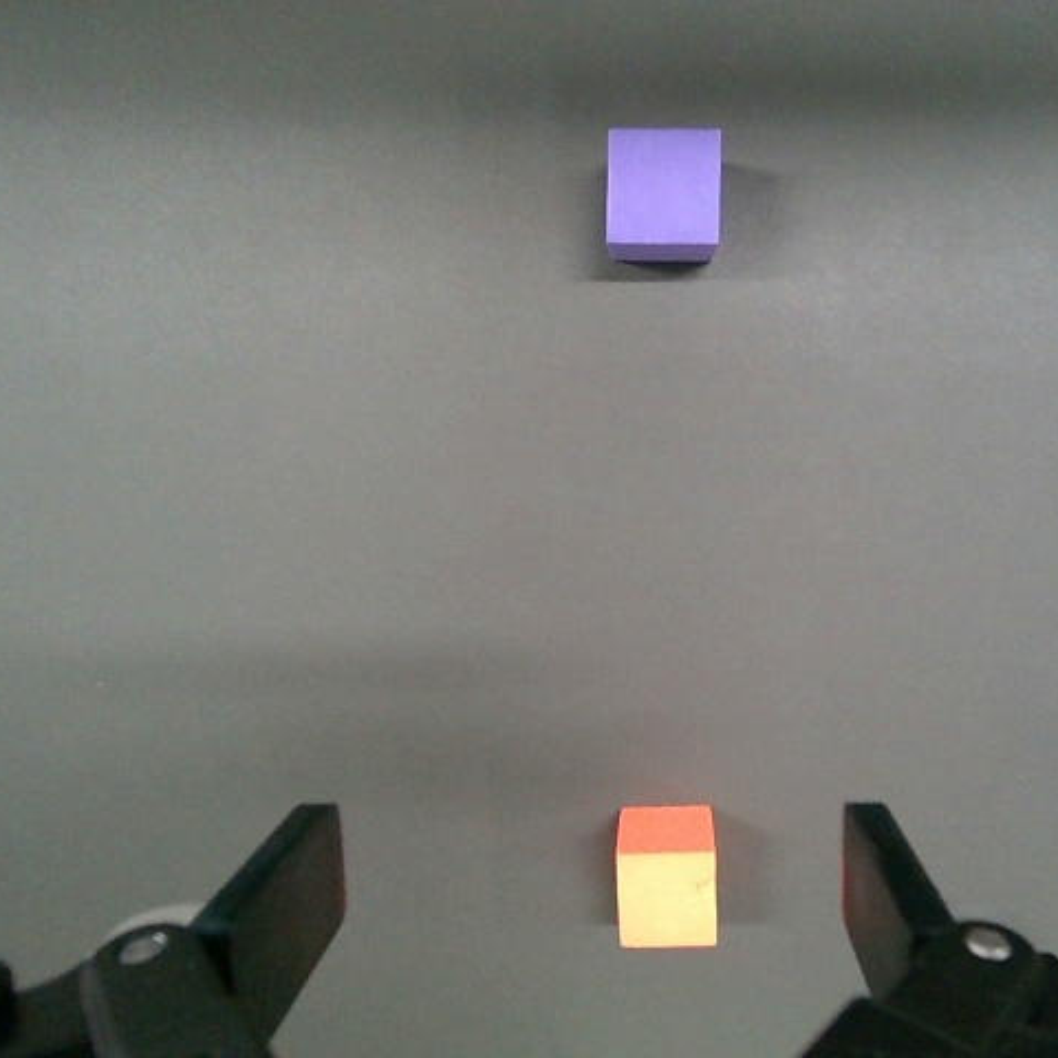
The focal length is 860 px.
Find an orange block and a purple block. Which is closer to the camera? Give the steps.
Orange block: pixel (664, 876), depth ≈ 51.3 cm
Purple block: pixel (664, 192), depth ≈ 46.4 cm
Depths: 46.4 < 51.3
Closer to the camera: purple block
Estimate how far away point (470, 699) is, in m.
0.568
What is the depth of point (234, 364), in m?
0.541
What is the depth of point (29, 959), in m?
0.608
